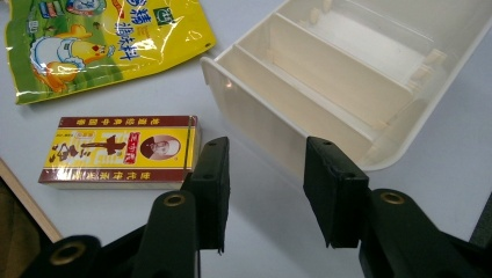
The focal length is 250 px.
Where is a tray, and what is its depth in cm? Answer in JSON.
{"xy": [325, 87], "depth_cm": 23.3}
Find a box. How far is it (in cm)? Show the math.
Position in the image: (117, 152)
Edges: (119, 117), (119, 187)
Apparent span = 187 - 117 = 70 px
Real span: about 6.0 cm
Depth = focal length * real span / apparent span = 250 * 6.0 / 70 = 21.4 cm
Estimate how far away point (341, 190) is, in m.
0.071
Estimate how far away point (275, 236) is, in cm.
19.6
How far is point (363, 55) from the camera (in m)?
0.266
